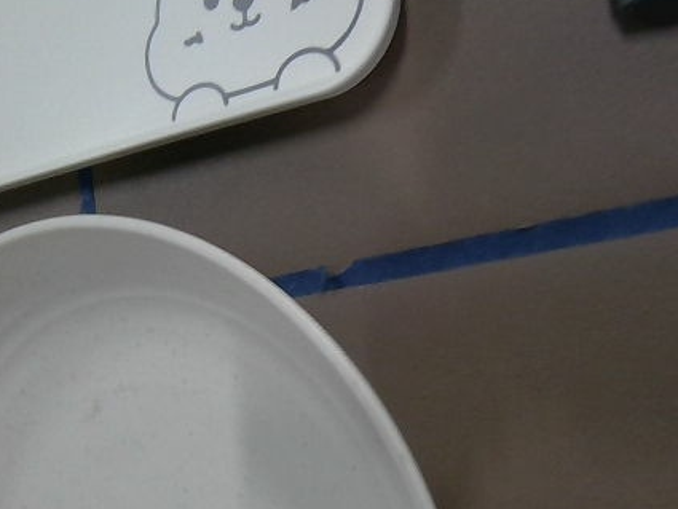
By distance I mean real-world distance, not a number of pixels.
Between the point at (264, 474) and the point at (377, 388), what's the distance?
76 mm
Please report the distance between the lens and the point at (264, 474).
189 mm
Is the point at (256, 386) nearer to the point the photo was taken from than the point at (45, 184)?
yes
